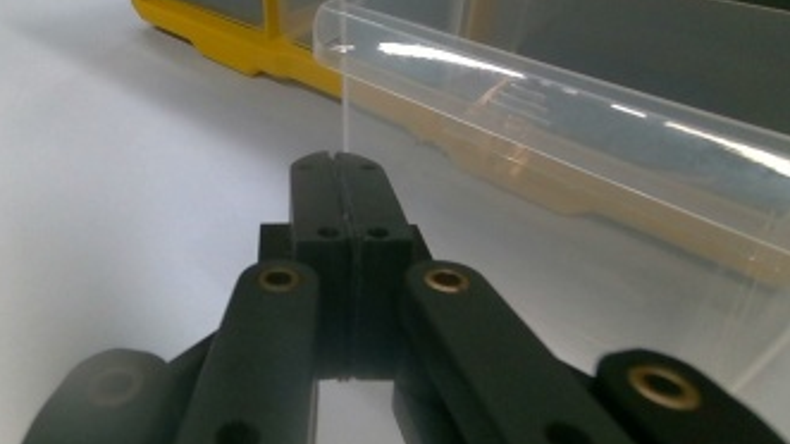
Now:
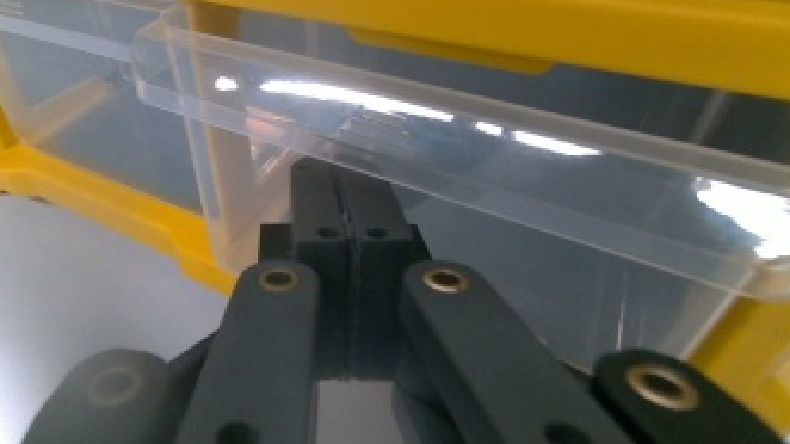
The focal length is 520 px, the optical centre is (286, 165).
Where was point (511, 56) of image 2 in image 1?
out of view
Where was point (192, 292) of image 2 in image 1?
[411, 152]
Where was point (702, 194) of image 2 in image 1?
out of view
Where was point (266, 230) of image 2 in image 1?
on the gripper
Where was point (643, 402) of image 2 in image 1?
on the gripper
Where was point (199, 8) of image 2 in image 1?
out of view
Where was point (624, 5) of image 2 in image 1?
out of view
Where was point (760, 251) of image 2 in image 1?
out of view
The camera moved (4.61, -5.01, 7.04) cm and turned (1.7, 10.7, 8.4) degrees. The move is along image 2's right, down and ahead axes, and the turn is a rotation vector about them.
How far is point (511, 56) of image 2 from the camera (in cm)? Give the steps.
Same point in image 1: out of view, so can't triangulate
Estimated depth ≈ 9.1 cm
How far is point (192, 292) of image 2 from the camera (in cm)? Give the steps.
Same point in image 1: (411, 152)
Lens distortion: small
Without the rotation = (411, 152) rotated by (-1.7, -10.7, -8.4) degrees = (310, 157)
Disparity in y = 157 - 292 = -135 px
Pixels from centre = 157 - 165 = -8 px
Depth = (focal length · move down - pixels from centre · move ahead) / disparity = (520 · (-5.01) - (-8) · 7.04) / (-135) = (-2605.2 - (-56.32)) / (-135) = -2548.88 / (-135) = 18.9 cm
